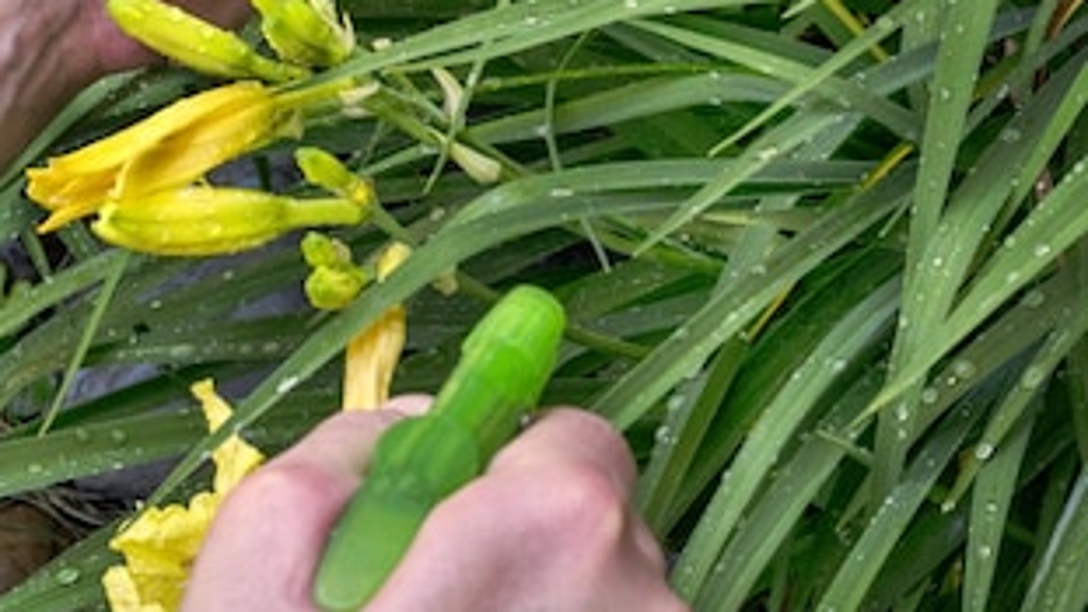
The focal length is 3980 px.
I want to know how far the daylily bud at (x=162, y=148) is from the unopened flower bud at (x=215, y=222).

21 mm.

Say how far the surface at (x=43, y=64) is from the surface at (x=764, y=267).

192 mm.

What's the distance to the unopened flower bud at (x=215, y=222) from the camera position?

885 mm.

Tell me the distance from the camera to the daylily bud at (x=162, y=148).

891 mm.

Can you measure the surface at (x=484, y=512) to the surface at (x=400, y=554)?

18 mm.

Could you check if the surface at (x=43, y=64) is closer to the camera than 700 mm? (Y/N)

N.

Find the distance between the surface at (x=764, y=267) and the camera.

967 mm.

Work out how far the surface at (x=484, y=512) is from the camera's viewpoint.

753 mm.

